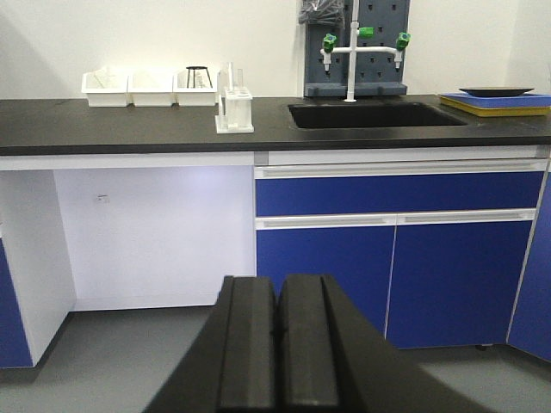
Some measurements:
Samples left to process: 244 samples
Q: Which of these is closer to the viewer: point (x=190, y=43) or point (x=69, y=127)?
A: point (x=69, y=127)
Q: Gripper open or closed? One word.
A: Closed
Q: How do point (x=149, y=142) and point (x=33, y=289) compare, which is closer to the camera?
A: point (x=149, y=142)
Q: What is the depth value of point (x=493, y=48)? Answer in cm.
A: around 177 centimetres
Q: what's the real distance the rack at (x=234, y=111) to point (x=259, y=265)
Answer in cm.
A: around 43 centimetres
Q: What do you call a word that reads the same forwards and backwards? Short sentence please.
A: It's called a palindrome.
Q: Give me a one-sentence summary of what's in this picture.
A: A lab-style bench with a dark countertop, a black sink with green-handled taps, white containers on top and blue cabinets below, with dark gripper fingers in the foreground.
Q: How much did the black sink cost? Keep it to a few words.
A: Can't tell from the photo.
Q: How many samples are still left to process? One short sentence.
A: There are 244 samples left to process.
